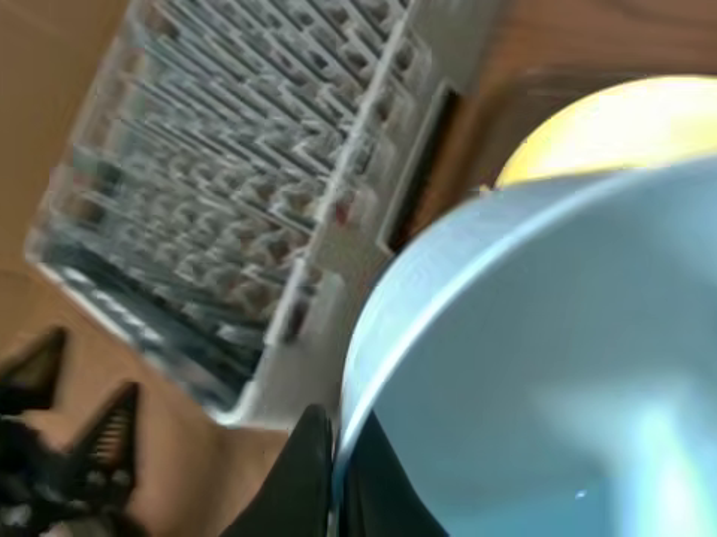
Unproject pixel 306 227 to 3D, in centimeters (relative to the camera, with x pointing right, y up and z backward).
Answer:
(-5.0, 4.0, -46.7)

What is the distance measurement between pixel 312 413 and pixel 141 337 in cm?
41.5

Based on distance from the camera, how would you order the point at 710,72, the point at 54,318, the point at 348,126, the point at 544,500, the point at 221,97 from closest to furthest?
1. the point at 544,500
2. the point at 710,72
3. the point at 348,126
4. the point at 221,97
5. the point at 54,318

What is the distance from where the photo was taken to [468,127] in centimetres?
41.5

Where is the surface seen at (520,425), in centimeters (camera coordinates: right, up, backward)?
(4.7, -4.6, -14.5)

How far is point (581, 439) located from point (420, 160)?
0.30 metres

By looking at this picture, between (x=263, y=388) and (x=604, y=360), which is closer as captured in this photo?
(x=604, y=360)

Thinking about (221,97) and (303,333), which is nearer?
(303,333)

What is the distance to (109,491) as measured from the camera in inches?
12.31

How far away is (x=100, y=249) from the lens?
613 mm

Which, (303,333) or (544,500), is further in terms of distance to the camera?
(303,333)

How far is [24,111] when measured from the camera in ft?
2.29

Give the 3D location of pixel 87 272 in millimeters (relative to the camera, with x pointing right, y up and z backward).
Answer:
(-339, -5, -586)

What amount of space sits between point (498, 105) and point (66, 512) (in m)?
0.43

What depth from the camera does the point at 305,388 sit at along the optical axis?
1.229 ft

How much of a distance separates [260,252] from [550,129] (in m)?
0.28

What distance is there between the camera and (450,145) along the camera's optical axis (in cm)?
41.9

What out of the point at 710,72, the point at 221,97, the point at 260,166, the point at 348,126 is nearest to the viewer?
the point at 710,72

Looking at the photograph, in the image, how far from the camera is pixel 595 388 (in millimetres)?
146

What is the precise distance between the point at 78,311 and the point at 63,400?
129 mm

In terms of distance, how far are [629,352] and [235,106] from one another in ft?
1.70

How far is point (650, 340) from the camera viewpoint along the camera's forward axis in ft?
0.46

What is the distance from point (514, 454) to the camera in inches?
5.66
